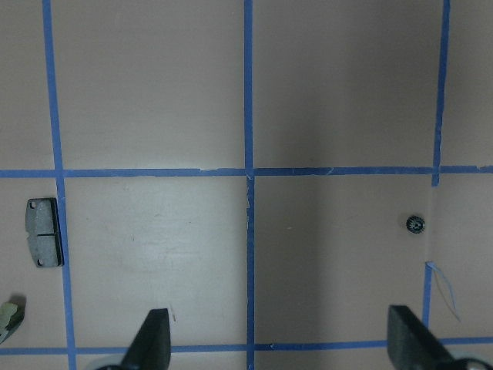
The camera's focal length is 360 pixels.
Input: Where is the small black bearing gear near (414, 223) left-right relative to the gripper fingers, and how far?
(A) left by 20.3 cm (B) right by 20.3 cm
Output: (B) right by 20.3 cm
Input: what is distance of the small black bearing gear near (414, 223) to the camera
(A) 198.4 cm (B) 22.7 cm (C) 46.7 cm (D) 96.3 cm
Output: (C) 46.7 cm
